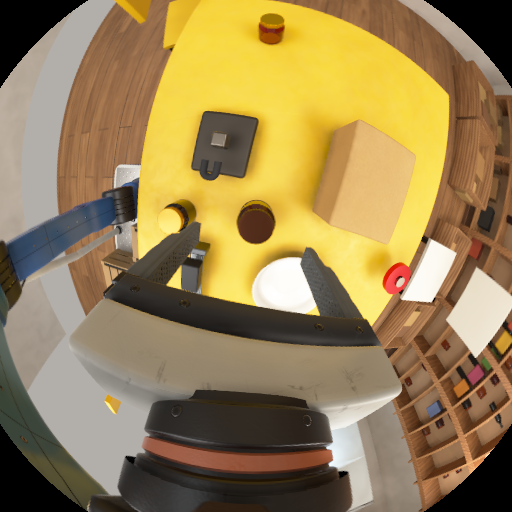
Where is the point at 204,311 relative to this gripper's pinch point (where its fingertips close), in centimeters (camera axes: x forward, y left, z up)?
(-13.9, 1.6, -3.6)

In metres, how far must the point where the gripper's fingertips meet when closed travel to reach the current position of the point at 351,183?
0.253

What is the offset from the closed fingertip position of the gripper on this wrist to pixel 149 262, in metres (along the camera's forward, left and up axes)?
(-0.103, 0.064, -0.018)

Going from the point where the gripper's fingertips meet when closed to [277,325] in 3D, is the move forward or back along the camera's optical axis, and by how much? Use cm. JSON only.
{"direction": "back", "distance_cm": 13.7}

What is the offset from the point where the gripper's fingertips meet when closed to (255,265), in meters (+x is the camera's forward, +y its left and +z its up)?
(0.343, -0.003, -0.042)

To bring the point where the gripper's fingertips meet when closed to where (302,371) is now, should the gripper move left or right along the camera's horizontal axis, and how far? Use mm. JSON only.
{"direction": "right", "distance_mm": 20}

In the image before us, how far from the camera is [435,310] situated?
4.705 ft

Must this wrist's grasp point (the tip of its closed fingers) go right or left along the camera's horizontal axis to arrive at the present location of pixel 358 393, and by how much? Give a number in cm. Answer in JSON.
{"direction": "right", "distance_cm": 3.9}

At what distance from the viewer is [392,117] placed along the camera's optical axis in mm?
332

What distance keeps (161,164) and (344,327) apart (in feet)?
1.768

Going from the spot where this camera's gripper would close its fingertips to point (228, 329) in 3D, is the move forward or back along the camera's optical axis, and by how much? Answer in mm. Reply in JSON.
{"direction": "back", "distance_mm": 144}

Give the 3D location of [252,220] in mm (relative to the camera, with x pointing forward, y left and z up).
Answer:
(379, 7, 74)

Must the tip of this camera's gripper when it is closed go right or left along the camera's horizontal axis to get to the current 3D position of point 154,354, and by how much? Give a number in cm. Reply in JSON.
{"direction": "left", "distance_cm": 2.7}

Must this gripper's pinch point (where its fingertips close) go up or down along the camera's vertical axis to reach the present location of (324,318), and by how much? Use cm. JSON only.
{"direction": "down", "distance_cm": 4.4}

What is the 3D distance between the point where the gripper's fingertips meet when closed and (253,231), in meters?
0.186

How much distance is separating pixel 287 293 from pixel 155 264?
52.2 centimetres

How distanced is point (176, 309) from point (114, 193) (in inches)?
27.44

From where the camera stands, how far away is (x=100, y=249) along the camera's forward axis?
1.324m

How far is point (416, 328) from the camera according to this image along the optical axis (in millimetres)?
1508

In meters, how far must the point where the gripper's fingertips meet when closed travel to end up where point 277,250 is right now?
0.328
